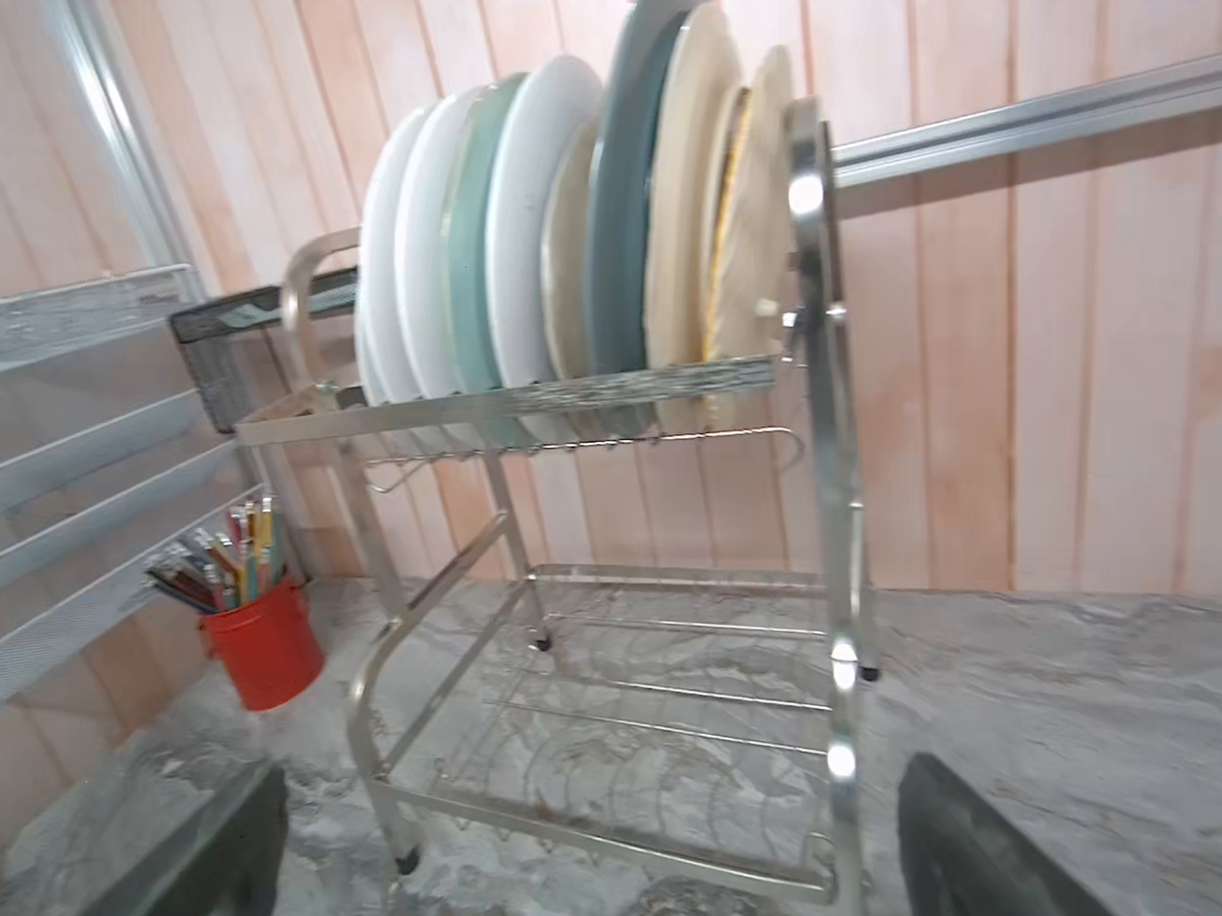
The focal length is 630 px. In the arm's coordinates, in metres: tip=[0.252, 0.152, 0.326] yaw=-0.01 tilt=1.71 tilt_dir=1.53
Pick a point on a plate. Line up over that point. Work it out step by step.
Plate: pixel (704, 62)
Spot straight below the gripper: below the picture
Offset right in the picture ≈ 0.083 m
Offset up in the picture ≈ 0.227 m
Picture right, in the arm's axes = (cos(yaw), sin(yaw)) = (cos(-0.01), sin(-0.01)) = (1.000, -0.010)
Picture up, in the arm's axes = (-sin(yaw), cos(yaw)) = (0.010, 1.000)
Move = offset right × picture right + offset up × picture up = 0.083 × (1.000, -0.010) + 0.227 × (0.010, 1.000) = (0.085, 0.226) m
Goal = tip + move = (0.252, 0.152) + (0.085, 0.226) = (0.337, 0.378) m
Length of the move = √(0.085² + 0.226²) = 0.241 m
Lined up to begin with (within 0.02 m)? 0.241 ≥ 0.02, so no
